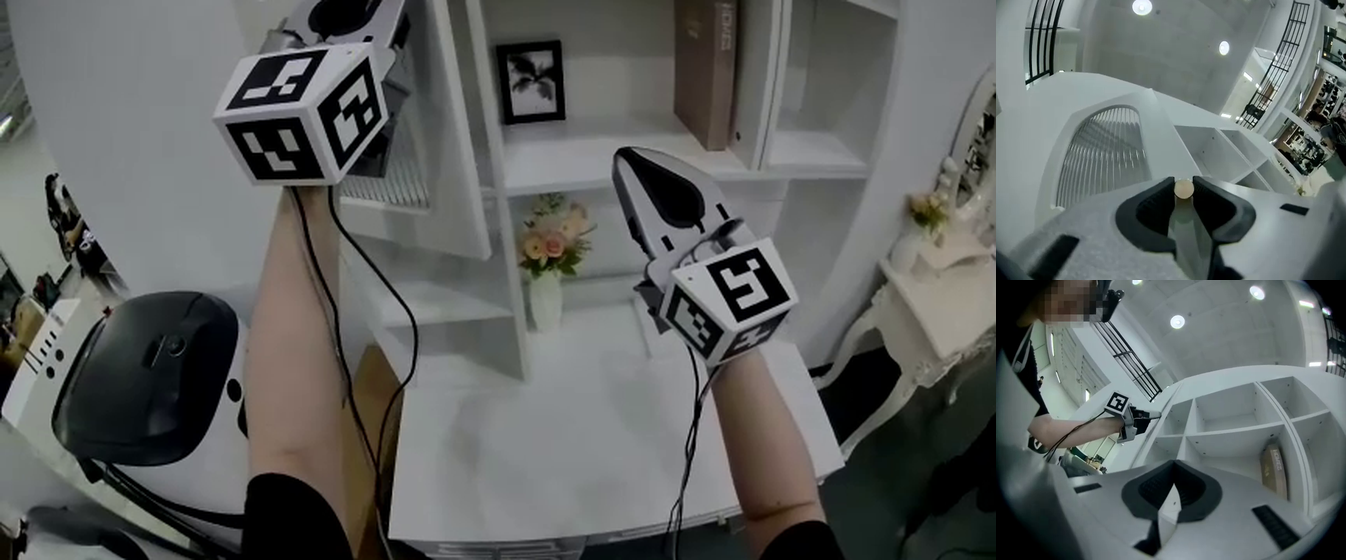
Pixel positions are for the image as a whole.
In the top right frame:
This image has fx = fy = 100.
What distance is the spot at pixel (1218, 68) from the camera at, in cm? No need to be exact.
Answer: 394 cm
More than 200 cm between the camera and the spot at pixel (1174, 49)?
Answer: Yep
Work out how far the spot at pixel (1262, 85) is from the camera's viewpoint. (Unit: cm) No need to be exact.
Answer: 323 cm
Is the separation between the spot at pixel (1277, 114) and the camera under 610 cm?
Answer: Yep
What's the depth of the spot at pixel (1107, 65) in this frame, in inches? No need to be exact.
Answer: 117 in
